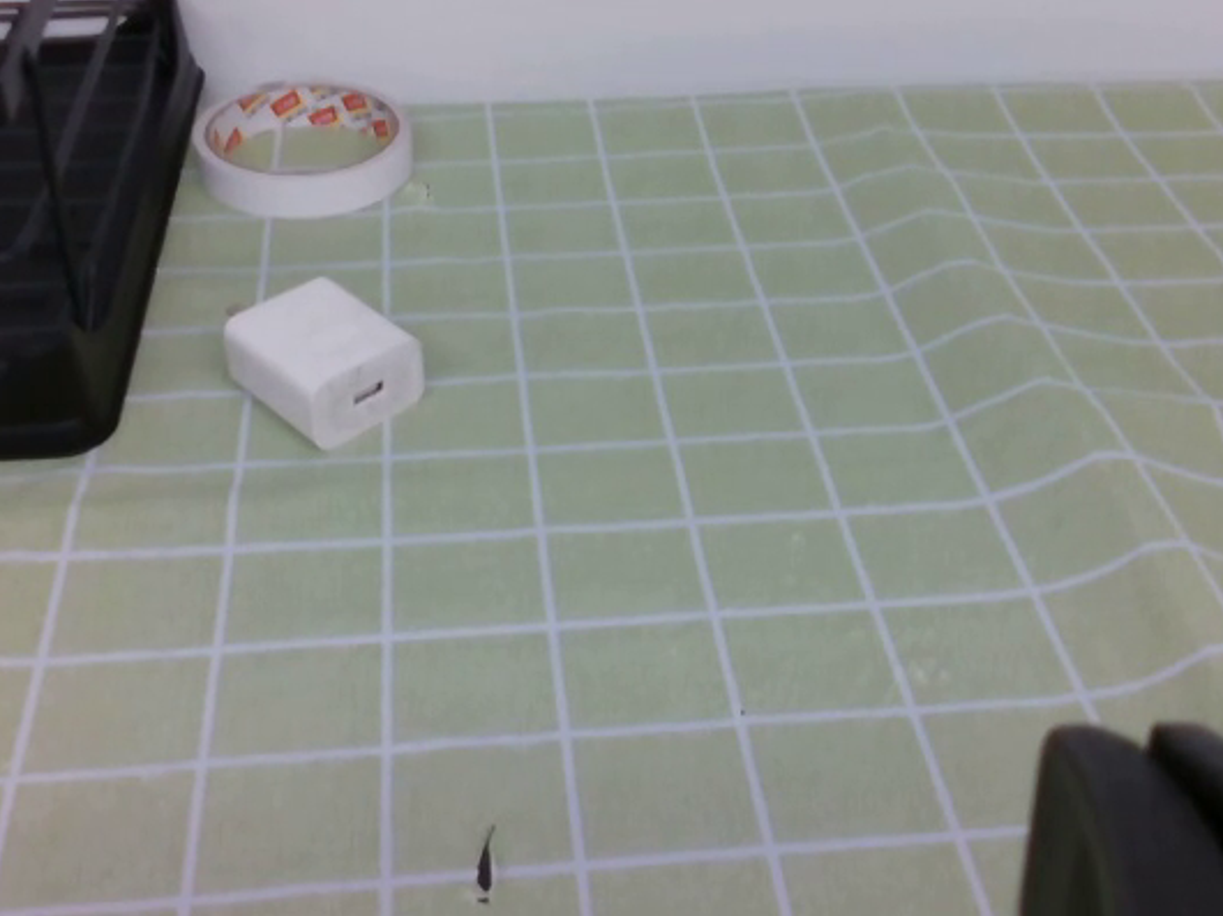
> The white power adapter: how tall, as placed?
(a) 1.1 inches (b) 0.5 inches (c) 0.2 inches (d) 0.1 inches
(a) 1.1 inches
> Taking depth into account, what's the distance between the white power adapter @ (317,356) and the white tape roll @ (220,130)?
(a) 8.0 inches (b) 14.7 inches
(a) 8.0 inches
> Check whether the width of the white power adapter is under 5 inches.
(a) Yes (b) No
(a) Yes
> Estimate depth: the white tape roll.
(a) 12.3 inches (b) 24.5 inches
(b) 24.5 inches
